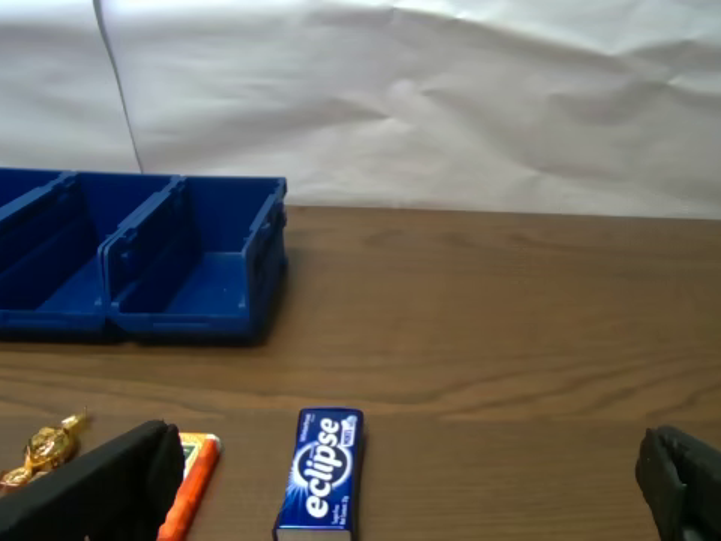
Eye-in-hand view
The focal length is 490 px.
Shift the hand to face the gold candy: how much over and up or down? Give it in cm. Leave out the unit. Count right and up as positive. -20.6, -14.1
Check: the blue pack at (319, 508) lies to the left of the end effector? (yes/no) Yes
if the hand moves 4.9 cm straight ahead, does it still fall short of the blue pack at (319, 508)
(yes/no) Yes
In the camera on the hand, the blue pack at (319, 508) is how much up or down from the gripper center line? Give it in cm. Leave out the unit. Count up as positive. -13.8
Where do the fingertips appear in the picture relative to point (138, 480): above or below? Above
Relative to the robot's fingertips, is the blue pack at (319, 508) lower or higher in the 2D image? Lower
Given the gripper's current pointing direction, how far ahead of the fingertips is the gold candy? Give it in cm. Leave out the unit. 11.7
